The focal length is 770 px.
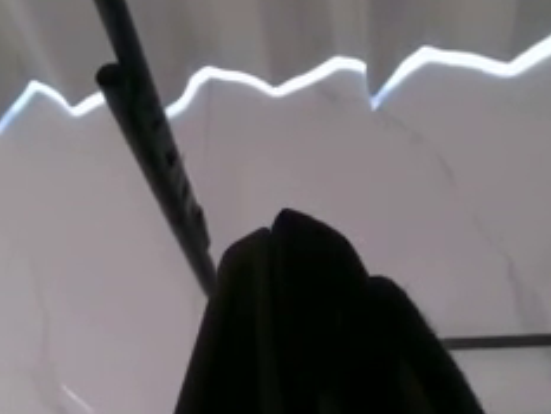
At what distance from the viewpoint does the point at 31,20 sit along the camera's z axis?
1.373 metres

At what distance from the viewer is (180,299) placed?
1.288 m

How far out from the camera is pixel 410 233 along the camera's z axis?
1316mm

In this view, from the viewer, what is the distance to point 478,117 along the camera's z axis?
1.417 m

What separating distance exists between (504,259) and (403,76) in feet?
1.345

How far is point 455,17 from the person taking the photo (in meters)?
1.418

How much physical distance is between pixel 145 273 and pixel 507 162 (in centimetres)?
64.9

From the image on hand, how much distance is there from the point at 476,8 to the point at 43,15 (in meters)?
0.756

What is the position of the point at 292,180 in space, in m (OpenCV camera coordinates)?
(0.028, -0.044, 1.394)

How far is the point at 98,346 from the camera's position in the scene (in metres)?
1.263

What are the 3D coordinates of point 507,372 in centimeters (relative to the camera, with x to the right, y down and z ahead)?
(34.6, 25.0, 117.1)

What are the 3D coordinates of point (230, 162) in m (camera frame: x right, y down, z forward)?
(-0.084, -0.080, 1.429)

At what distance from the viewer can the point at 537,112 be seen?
4.617ft

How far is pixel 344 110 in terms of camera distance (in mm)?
1459

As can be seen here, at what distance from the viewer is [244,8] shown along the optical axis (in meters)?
1.373
